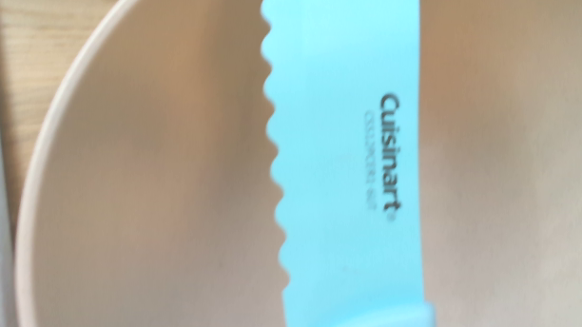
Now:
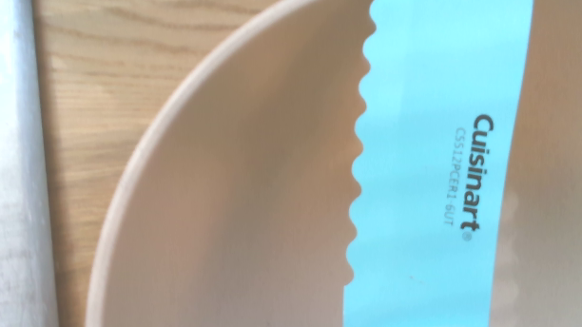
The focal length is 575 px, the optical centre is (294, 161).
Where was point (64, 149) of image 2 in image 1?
[17, 103]
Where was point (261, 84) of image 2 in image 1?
[189, 18]
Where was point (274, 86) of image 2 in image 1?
[205, 22]
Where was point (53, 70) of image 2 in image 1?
[4, 26]
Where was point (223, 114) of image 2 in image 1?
[152, 49]
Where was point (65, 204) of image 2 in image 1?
[20, 157]
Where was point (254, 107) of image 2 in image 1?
[187, 45]
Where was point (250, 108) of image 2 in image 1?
[183, 45]
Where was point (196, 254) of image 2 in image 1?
[138, 193]
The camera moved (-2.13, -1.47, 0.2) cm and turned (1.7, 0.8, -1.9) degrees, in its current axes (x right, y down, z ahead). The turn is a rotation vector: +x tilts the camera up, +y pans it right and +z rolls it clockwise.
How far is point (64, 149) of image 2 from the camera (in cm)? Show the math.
In image 1: (17, 103)
Lens distortion: small
Without the rotation = (17, 103) rotated by (-1.7, -0.8, 1.9) degrees = (10, 111)
Parallax in x = 10 - 64 = -54 px
Pixels from centre = 10 - 294 = -284 px
Depth = (focal length * move right - pixels from centre * move ahead) / parallax = (575 * (-2.13) - (-284) * 0.2) / (-54) = (-1224.75 - (-56.8)) / (-54) = -1167.95 / (-54) = 21.6 cm
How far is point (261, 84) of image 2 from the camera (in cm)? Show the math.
In image 1: (189, 18)
Lens distortion: small
Without the rotation = (189, 18) rotated by (-1.7, -0.8, 1.9) degrees = (186, 32)
Parallax in x = 186 - 261 = -75 px
Pixels from centre = 186 - 294 = -108 px
Depth = (focal length * move right - pixels from centre * move ahead) / parallax = (575 * (-2.13) - (-108) * 0.2) / (-75) = (-1224.75 - (-21.6)) / (-75) = -1203.15 / (-75) = 16.0 cm
